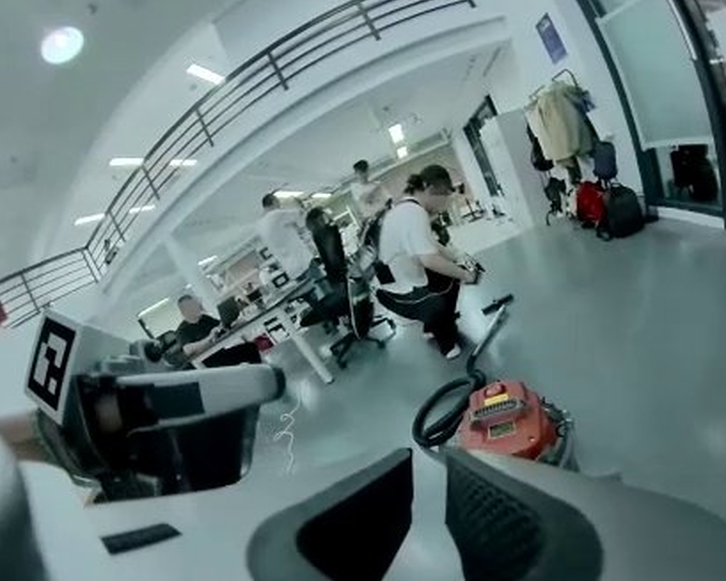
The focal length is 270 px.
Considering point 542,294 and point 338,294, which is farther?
point 338,294

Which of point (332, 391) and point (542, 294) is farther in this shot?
point (332, 391)

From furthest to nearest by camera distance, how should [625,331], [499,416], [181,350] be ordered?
[181,350]
[625,331]
[499,416]

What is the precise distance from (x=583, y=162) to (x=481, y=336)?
237.7 centimetres

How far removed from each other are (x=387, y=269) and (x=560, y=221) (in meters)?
2.74

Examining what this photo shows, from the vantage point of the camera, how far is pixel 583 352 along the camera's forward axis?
102.1 cm

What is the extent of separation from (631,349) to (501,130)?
3.29 m

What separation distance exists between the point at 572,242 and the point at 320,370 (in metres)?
2.63

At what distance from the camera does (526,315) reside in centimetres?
157.1

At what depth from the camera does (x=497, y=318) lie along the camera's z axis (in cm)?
165.9

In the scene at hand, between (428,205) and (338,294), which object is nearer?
(428,205)

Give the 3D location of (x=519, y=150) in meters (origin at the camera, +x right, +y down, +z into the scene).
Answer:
(1.973, -1.941, 2.998)

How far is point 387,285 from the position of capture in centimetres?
166.4

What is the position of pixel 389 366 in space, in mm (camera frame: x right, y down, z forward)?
(186, 564, 1926)

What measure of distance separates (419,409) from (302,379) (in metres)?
1.57

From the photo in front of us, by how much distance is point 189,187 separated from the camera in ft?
12.04

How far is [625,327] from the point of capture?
0.96 meters

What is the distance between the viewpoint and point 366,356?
228.4cm

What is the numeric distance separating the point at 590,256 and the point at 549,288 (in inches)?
22.14

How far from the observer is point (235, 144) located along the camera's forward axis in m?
3.34

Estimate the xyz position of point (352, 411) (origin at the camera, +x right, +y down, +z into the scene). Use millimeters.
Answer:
(-90, 781, 1661)

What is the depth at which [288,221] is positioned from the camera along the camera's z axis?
2.95m

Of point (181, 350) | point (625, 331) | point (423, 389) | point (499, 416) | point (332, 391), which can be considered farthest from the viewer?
point (181, 350)
